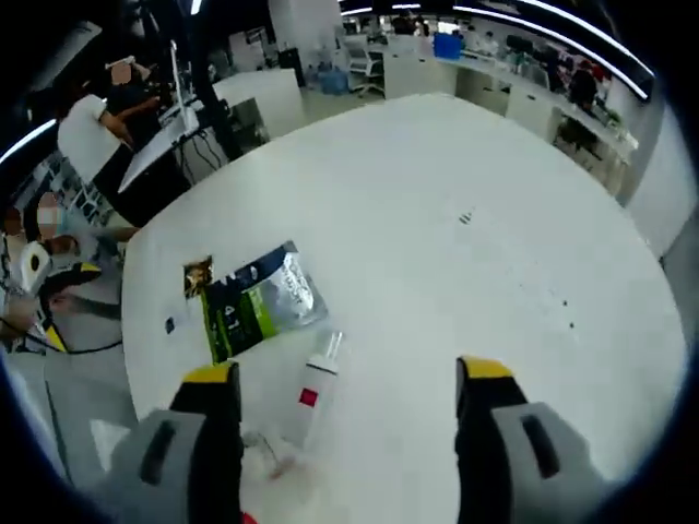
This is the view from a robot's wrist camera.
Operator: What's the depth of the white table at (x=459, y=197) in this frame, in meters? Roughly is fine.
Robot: Maybe 0.32 m.
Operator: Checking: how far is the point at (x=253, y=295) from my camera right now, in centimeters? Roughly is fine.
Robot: That's 27 cm.
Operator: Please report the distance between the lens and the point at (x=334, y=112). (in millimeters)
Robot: Approximately 2250 mm.
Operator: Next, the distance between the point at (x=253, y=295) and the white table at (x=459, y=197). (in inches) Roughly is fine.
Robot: I'd say 13 in.
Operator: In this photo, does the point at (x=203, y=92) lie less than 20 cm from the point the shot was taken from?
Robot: no
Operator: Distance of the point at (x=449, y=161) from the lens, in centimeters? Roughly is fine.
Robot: The camera is 38 cm from the point at (x=449, y=161).
